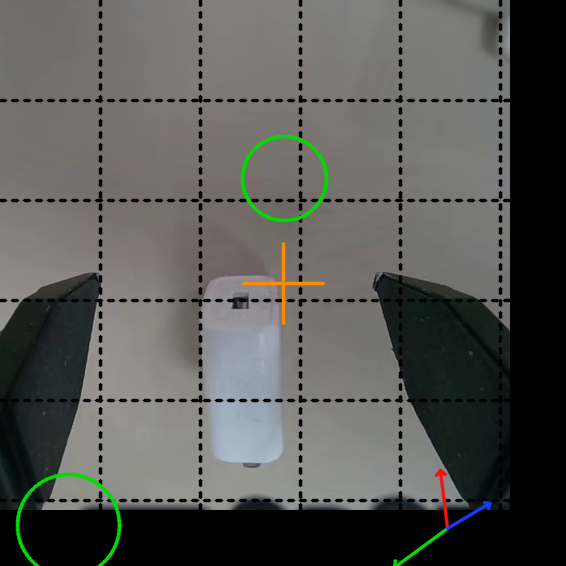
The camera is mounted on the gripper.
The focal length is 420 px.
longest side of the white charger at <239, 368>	6cm
